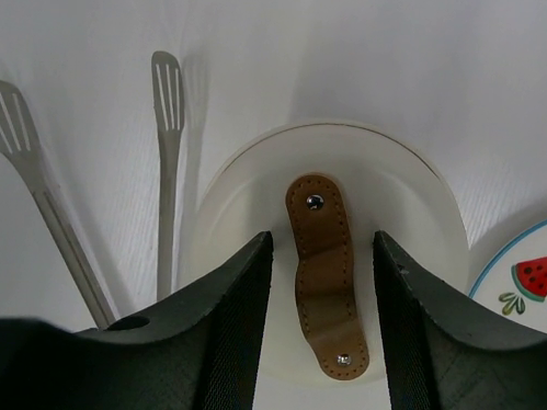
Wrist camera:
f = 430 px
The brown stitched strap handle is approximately 0.7 inches in width.
